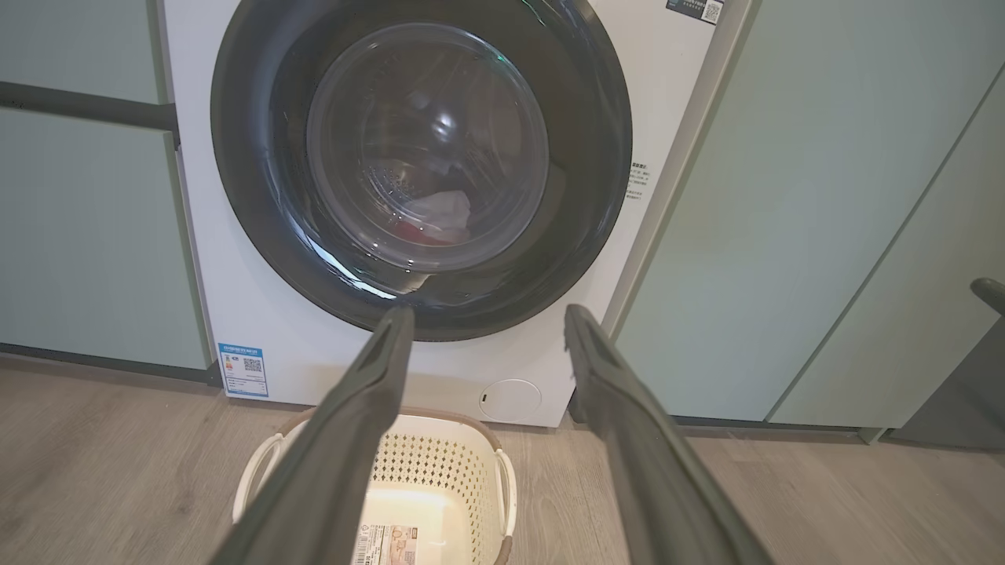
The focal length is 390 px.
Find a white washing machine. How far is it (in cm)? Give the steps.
Location: (427, 138)
Edges: (189, 213), (643, 213)
Span in the image = 643 − 189 = 454 px
True span ≈ 60.7 cm
Distance from the camera = focal length × true span / span in the image = 390 × 60.7 / 454 = 52.1 cm
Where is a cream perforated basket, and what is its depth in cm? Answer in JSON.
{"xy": [441, 491], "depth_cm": 59.8}
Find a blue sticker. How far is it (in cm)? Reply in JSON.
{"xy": [242, 363], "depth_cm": 62.4}
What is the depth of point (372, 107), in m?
0.464
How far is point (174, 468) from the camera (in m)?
0.565
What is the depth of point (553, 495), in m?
0.645
